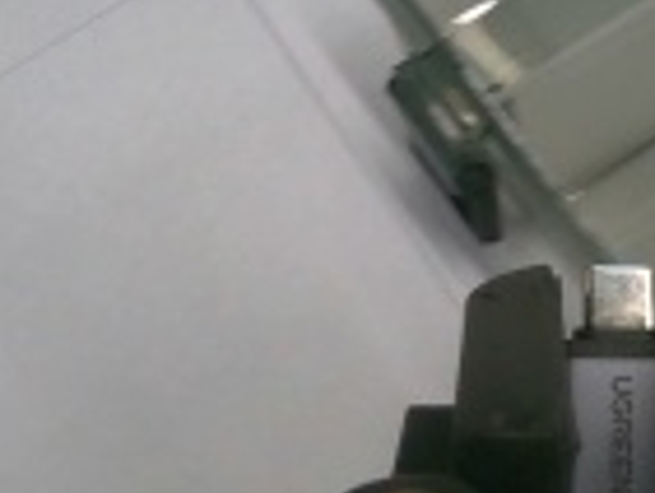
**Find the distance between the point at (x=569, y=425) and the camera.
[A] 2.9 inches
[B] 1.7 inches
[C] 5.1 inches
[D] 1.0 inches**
[A] 2.9 inches

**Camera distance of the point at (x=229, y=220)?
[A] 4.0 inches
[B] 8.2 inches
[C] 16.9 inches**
[B] 8.2 inches

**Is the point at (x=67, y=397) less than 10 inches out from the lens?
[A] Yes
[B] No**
[A] Yes

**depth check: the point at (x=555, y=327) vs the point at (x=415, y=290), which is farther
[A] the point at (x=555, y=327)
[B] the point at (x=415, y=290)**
[B] the point at (x=415, y=290)

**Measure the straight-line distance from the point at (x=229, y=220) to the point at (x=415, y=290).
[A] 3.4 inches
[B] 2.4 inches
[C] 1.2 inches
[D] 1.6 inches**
[D] 1.6 inches

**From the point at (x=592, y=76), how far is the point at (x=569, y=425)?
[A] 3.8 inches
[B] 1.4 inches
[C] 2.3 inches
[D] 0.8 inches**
[A] 3.8 inches

